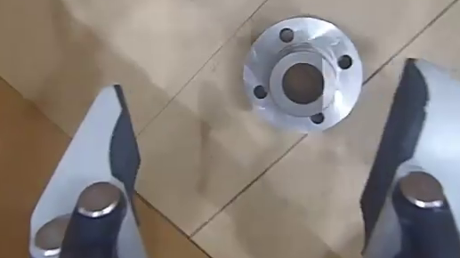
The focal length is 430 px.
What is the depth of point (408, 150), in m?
0.096
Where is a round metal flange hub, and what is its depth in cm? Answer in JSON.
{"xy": [301, 69], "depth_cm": 19.1}
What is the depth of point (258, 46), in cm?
19.6
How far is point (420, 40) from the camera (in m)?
0.196
